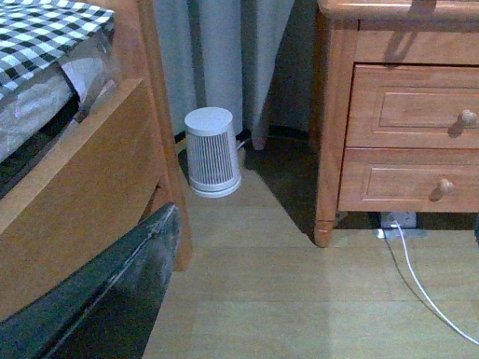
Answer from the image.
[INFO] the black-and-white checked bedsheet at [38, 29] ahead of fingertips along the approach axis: 29.4 cm.
